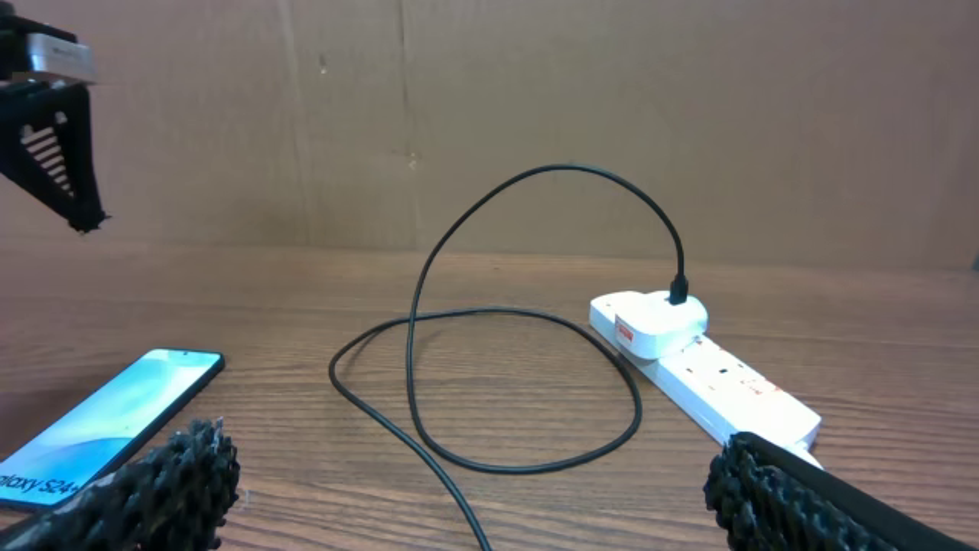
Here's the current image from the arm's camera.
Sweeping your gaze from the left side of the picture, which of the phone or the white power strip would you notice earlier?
The phone.
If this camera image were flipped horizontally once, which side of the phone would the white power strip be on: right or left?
Left.
